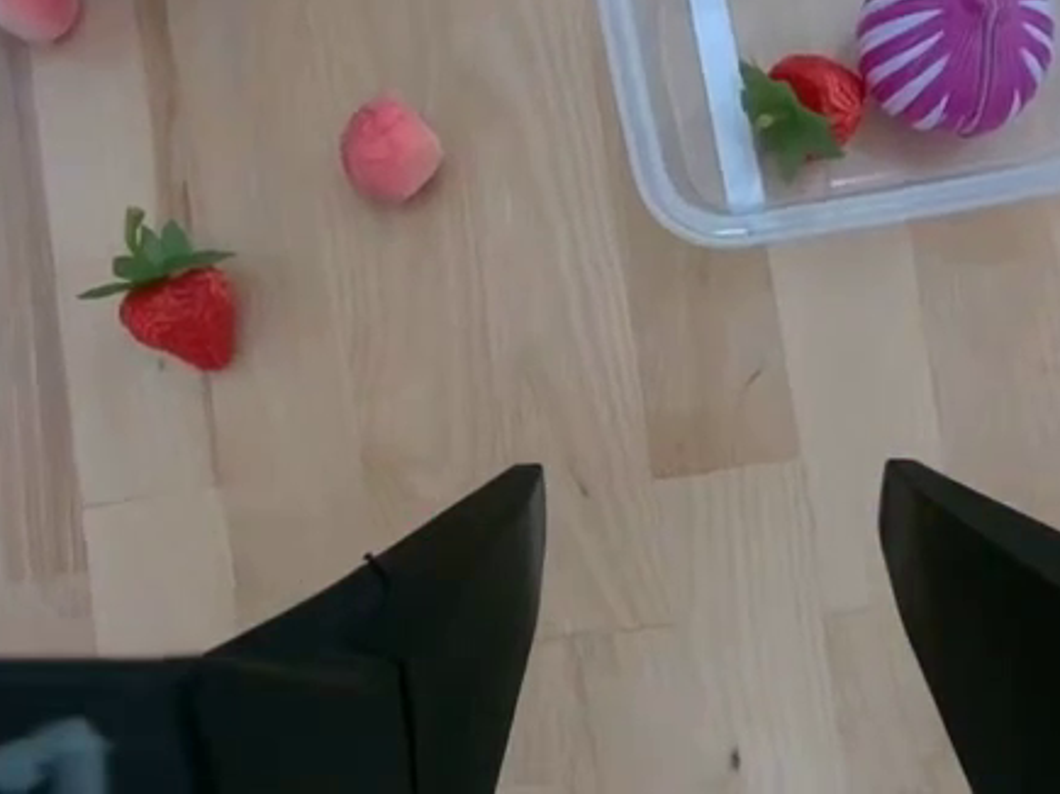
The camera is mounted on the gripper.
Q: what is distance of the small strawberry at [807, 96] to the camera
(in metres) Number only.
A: 0.233
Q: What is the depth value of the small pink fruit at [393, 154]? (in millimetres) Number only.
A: 238
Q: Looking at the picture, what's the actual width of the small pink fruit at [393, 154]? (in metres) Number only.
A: 0.030
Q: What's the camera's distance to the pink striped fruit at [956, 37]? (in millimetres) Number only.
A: 218
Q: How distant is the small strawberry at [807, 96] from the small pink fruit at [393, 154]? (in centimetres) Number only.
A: 12.5
